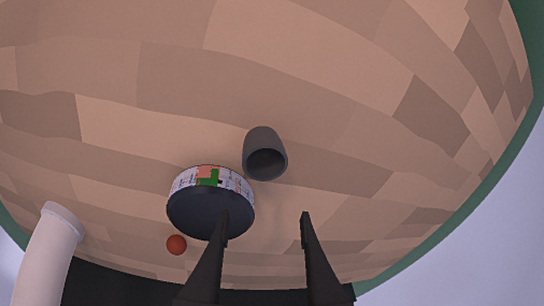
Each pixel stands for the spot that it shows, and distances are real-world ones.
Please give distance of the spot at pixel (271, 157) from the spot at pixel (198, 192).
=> 6.7 cm
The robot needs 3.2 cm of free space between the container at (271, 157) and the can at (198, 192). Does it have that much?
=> no
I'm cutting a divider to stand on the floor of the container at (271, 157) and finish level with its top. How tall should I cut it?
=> 2.5 cm
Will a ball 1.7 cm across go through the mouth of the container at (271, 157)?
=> yes
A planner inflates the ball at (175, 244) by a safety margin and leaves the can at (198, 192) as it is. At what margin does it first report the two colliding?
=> 4.8 cm
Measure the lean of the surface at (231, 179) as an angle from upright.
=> 0 deg
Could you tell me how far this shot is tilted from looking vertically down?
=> 37 deg
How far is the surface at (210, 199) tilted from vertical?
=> 89 deg
